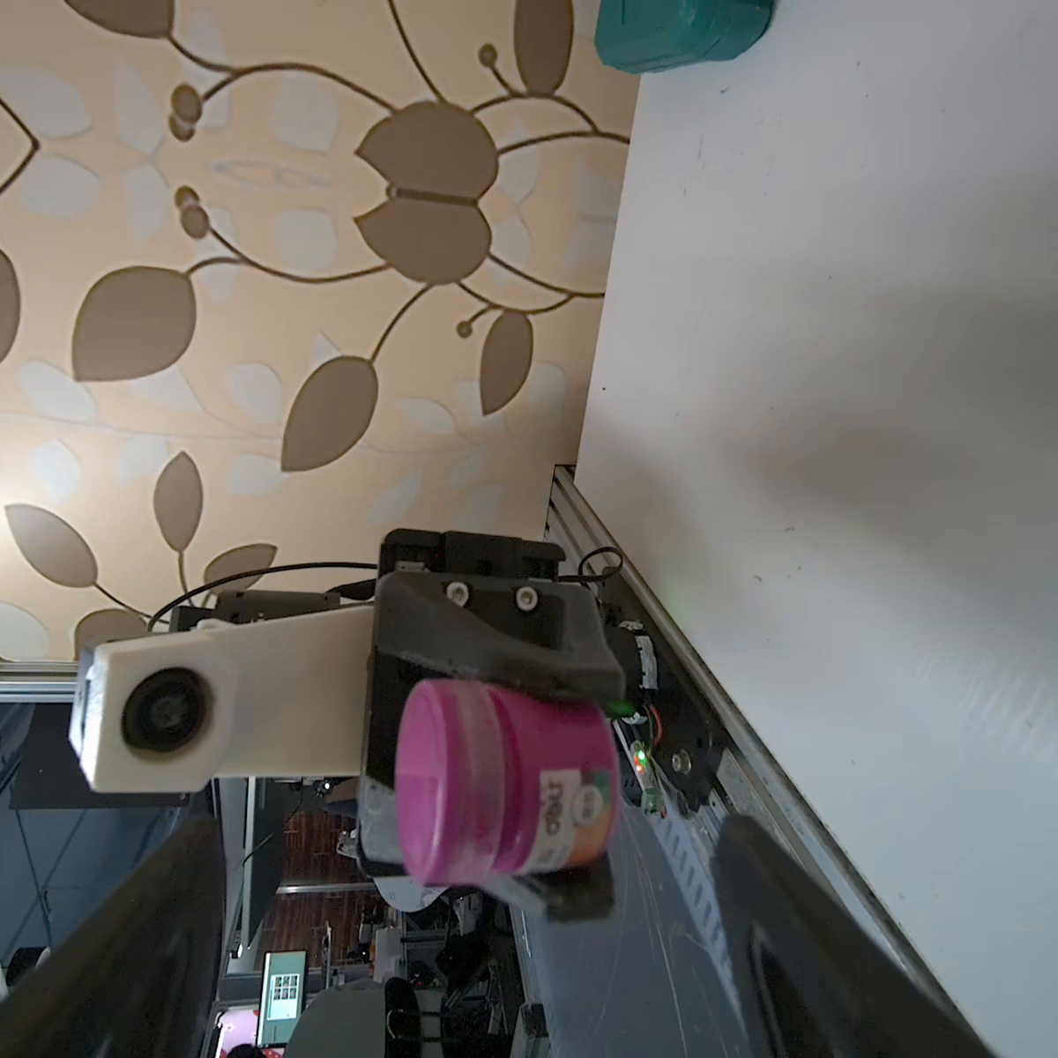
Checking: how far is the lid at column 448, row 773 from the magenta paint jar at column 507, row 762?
10 millimetres

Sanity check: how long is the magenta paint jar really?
40 millimetres

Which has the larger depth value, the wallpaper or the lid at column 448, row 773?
the wallpaper

